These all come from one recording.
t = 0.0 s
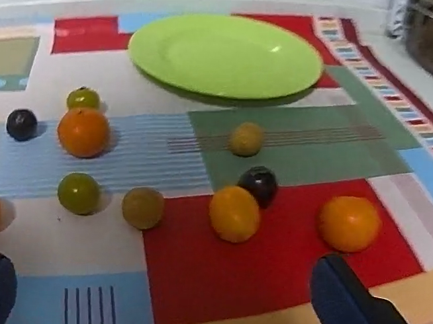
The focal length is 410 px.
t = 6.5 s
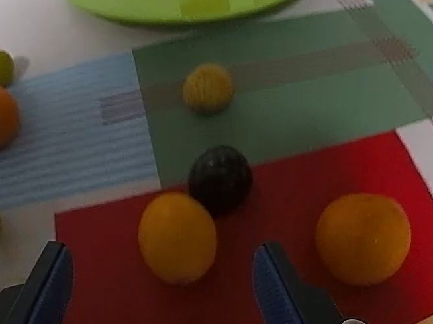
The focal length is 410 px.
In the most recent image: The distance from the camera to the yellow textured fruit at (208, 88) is 8.3 inches.
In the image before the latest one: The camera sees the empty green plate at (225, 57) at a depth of 18.3 inches.
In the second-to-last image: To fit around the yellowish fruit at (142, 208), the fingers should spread 1.1 inches.
